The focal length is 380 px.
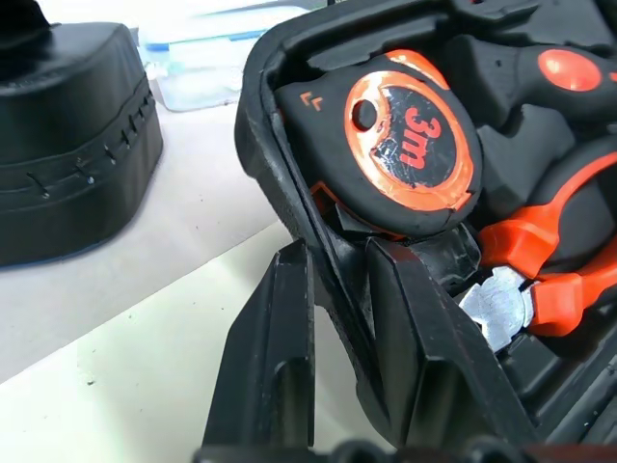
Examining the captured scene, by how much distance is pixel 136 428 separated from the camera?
0.141m

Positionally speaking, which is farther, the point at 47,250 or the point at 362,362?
the point at 47,250

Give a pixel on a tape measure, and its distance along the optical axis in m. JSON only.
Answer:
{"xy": [410, 145], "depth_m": 0.106}

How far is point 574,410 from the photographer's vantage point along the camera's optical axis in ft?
0.366

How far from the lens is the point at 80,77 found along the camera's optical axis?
0.192m

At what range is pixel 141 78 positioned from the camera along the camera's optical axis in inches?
11.40

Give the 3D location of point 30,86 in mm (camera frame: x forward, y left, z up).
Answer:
(175, 128, 68)

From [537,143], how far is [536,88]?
21 millimetres

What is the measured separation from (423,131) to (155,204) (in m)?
0.209

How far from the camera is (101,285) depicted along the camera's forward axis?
20.5 centimetres

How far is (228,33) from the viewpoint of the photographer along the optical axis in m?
0.367

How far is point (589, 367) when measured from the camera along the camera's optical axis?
117mm

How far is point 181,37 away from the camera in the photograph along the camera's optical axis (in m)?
0.357

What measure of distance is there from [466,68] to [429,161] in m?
0.051

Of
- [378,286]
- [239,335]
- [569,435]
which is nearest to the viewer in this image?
[239,335]

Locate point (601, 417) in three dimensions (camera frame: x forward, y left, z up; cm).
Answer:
(11.3, -8.8, -5.5)

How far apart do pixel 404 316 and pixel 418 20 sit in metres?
0.109

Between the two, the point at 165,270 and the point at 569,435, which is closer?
the point at 569,435
